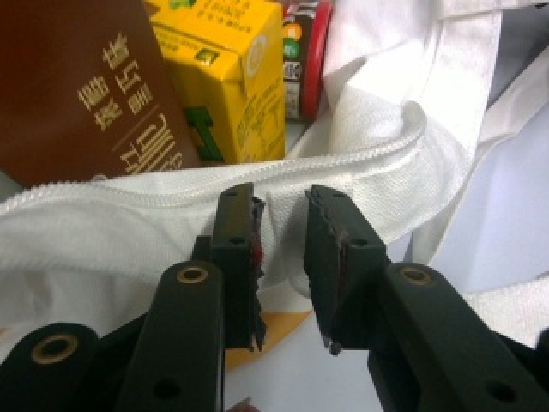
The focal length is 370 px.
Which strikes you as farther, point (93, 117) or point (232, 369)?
point (232, 369)

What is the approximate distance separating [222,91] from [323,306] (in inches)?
3.07

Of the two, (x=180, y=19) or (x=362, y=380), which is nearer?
(x=180, y=19)

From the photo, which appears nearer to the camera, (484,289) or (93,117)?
(93,117)

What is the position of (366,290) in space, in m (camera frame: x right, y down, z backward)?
(0.019, 0.018, -0.080)

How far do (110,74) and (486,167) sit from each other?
0.683ft

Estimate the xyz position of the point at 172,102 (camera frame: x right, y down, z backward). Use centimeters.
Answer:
(-3.7, -3.8, -13.4)

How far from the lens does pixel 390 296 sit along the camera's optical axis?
72mm

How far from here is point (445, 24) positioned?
200 millimetres

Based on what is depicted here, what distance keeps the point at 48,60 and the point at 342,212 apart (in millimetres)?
82

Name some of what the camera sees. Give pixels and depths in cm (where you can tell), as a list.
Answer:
- yellow drink carton (234,78): 12.4 cm
- white fabric tote bag (143,225)
- red-capped container (307,57): 19.0 cm

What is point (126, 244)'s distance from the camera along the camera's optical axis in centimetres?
9.6

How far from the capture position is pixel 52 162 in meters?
0.087

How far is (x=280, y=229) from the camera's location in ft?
0.395

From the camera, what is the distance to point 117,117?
0.379 feet

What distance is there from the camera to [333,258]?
83mm

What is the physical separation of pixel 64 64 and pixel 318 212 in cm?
7.6

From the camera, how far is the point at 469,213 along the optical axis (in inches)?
8.29
